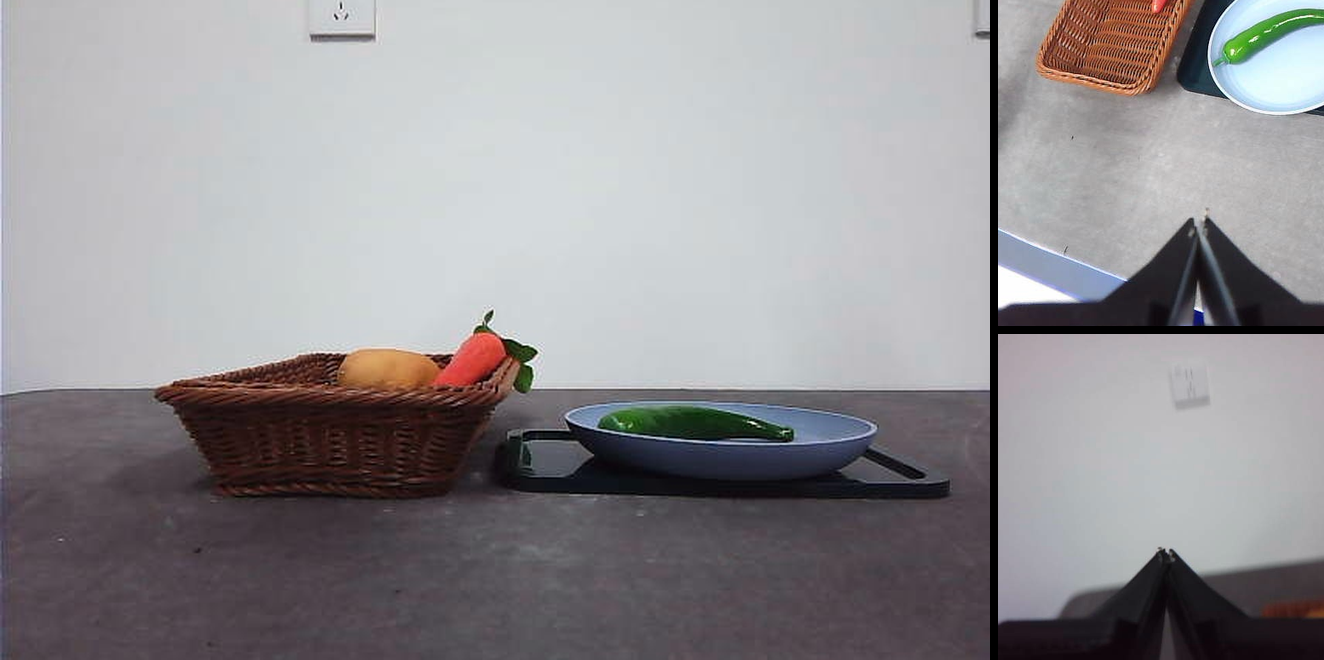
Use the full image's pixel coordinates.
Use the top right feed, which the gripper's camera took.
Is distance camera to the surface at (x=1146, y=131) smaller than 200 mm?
No
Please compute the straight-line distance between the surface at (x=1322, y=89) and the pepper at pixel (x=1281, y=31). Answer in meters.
About 0.09 m, straight-line.
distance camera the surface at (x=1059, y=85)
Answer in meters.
The depth is 0.60 m.
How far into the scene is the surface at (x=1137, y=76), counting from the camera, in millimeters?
The camera is 534 mm from the surface at (x=1137, y=76).
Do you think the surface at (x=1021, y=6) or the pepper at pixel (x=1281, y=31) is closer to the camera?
The pepper at pixel (x=1281, y=31) is the nearer one.
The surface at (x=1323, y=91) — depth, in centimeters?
The depth is 42 cm.
